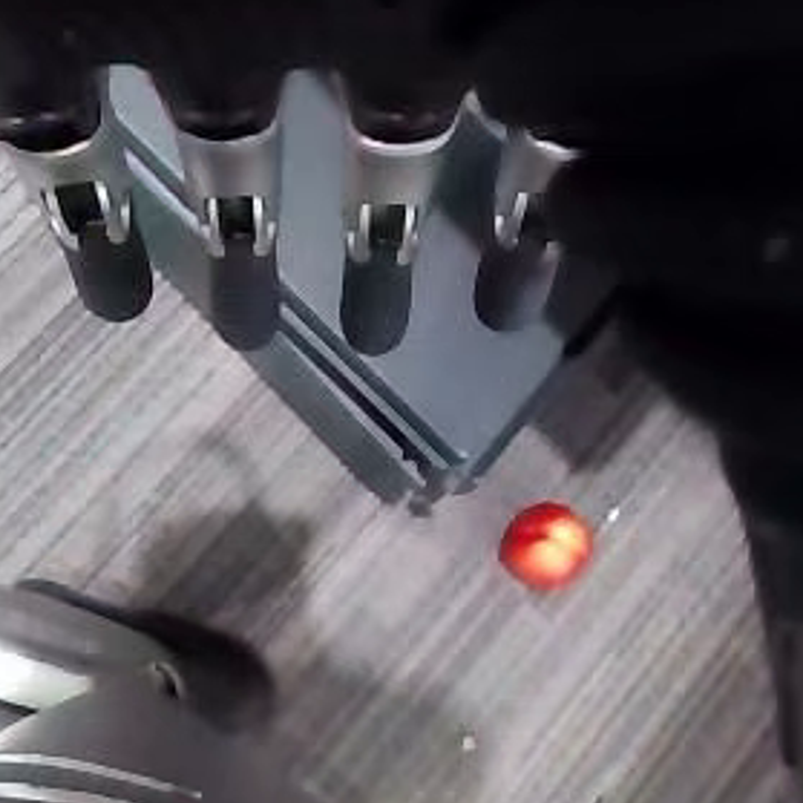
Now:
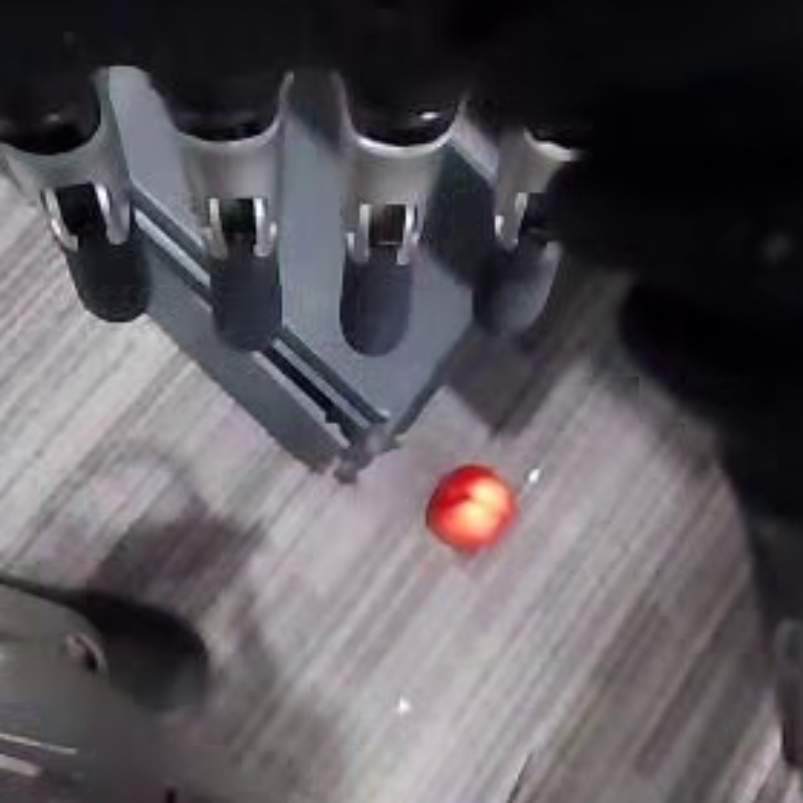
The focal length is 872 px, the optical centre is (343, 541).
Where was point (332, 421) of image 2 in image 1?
[408, 459]
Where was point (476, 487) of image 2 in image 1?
[552, 525]
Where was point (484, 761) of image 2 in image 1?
out of view
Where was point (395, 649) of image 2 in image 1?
[461, 685]
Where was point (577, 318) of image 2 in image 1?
hidden
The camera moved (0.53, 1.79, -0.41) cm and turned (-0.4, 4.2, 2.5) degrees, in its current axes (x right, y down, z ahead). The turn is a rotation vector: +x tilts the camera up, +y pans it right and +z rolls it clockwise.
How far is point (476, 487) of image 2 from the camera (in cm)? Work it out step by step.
Same point in image 1: (552, 525)
Lens distortion: small
Corrected for the turn = (552, 525) rotated by (0.4, -4.2, -2.5) degrees = (484, 512)
Disparity in y = 512 − 487 = 25 px
Pixels from centre = 512 − 541 = -29 px
Depth = (focal length × move down − pixels from centre × move ahead) / disparity = (872 × 1.79 − (-29) × (-0.41)) / 25 = (1560.88 − 11.89) / 25 = 1548.99 / 25 = 62.0 cm
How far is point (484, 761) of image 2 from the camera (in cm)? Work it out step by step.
Same point in image 1: out of view, so can't triangulate
Estimated depth ≈ 65.1 cm
